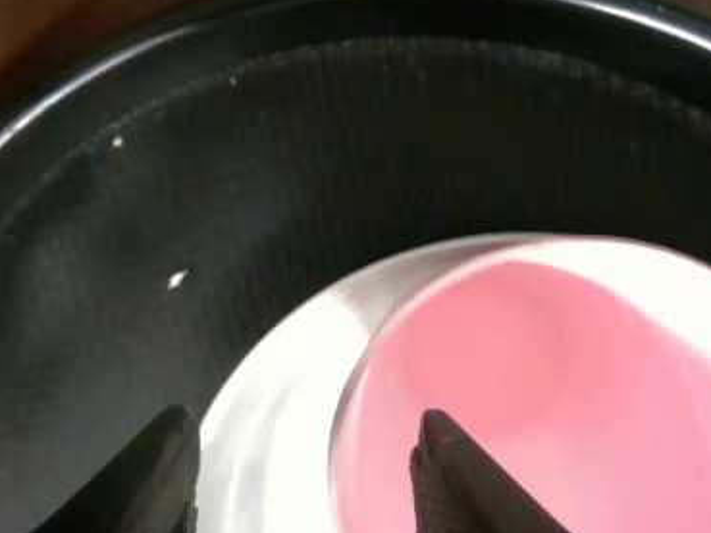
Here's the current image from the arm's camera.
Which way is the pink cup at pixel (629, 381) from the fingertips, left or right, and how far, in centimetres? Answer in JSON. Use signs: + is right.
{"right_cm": 9.2}

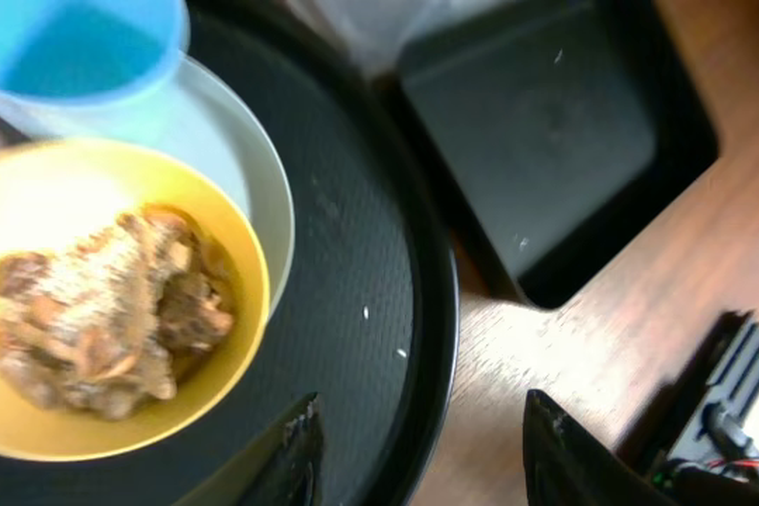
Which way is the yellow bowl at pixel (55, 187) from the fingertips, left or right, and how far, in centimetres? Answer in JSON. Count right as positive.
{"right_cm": -15.2}

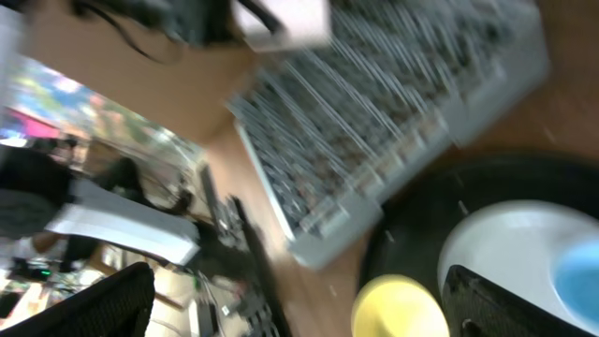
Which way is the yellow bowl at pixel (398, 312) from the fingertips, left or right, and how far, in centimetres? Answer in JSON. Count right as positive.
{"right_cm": 13.8}

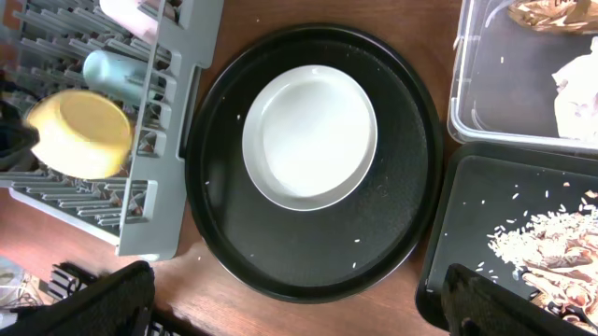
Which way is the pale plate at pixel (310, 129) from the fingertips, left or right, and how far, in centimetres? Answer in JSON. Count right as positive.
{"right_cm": 1.7}

